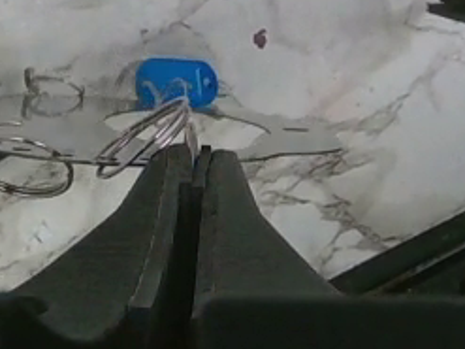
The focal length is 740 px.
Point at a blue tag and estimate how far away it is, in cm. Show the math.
Pixel: (160, 80)
Endpoints: (136, 83), (217, 83)
Span in pixels = 217 - 136 = 81 px
Actual span ≈ 3.9 cm
Depth = focal length × actual span / span in pixels = 740 × 3.9 / 81 = 35.6 cm
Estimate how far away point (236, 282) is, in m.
0.082
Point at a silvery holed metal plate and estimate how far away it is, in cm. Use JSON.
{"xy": [68, 123], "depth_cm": 33.3}
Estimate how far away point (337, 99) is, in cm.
39.6
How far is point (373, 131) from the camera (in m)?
0.408
